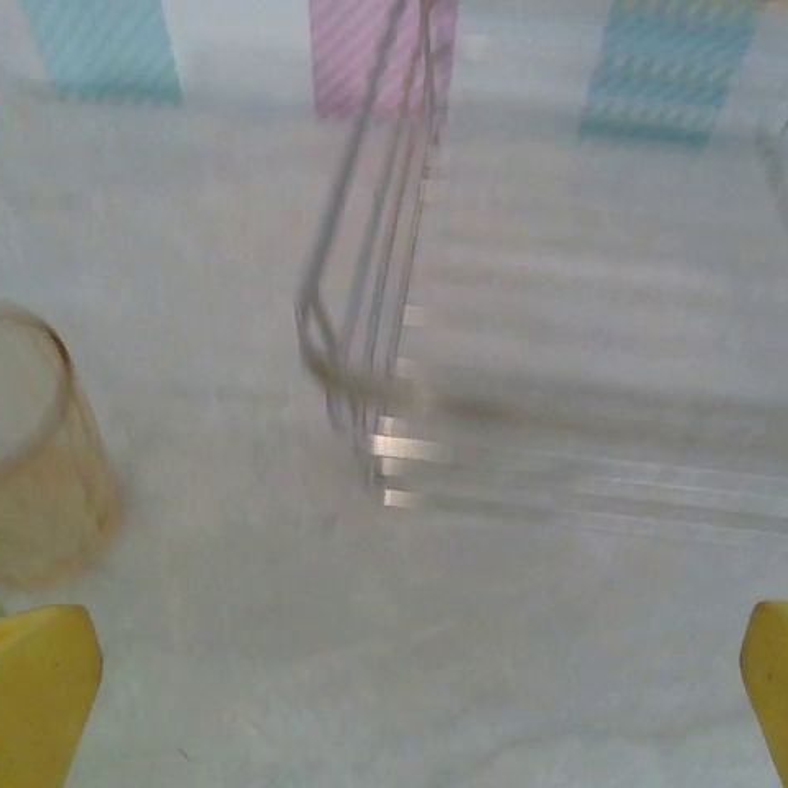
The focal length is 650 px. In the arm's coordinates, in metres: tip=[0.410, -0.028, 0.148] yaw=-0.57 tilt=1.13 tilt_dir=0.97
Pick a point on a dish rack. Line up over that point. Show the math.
Dish rack: at (604, 378)
Spot straight below the gripper: (387, 782)
Offset right in the image ~ 0.097 m
Offset up in the image ~ 0.162 m
Image right, in the arm's axes = (cos(yaw), sin(yaw)) = (cos(-0.57), sin(-0.57)) = (0.842, -0.540)
Image up, in the arm's axes = (-sin(yaw), cos(yaw)) = (0.540, 0.842)
Move = offset right * image right + offset up * image up = 0.097 * (0.842, -0.540) + 0.162 * (0.540, 0.842) = (0.169, 0.084) m
Goal = tip + move = (0.410, -0.028) + (0.169, 0.084) = (0.579, 0.056) m
Length of the move = sqrt(0.169**2 + 0.084**2) = 0.189 m
Lined up before the move (within 0.02 m)? 0.189 >= 0.02, so no
